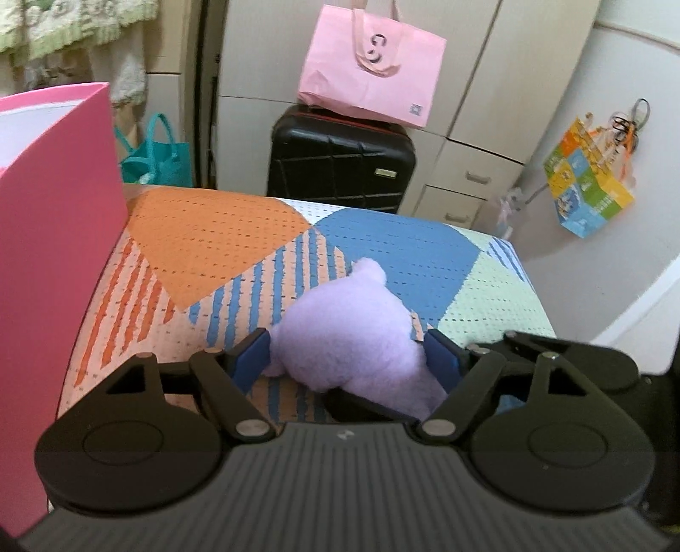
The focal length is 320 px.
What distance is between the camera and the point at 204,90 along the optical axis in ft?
3.007

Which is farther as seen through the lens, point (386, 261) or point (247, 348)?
point (386, 261)

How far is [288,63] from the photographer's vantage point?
27.77 inches

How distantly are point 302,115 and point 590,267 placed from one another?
0.821 m

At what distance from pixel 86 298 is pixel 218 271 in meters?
0.090

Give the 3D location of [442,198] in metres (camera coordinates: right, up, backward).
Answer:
(0.348, 0.225, -1.063)

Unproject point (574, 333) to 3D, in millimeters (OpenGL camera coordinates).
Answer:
(609, -187, -660)

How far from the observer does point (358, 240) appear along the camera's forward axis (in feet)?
0.803

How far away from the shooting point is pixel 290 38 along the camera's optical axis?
653 mm

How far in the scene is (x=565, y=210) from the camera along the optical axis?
2.071ft

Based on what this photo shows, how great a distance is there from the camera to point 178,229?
0.207 meters

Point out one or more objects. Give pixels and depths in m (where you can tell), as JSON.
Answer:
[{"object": "pink box", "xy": [55, 255]}, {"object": "bed", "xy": [383, 251], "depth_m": 0.243}, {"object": "lilac plush", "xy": [353, 336]}]

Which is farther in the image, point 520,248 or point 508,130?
point 520,248

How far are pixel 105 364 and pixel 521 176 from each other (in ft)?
4.002

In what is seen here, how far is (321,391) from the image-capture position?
0.469 ft

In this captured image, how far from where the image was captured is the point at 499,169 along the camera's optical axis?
971mm

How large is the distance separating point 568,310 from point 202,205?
880 millimetres
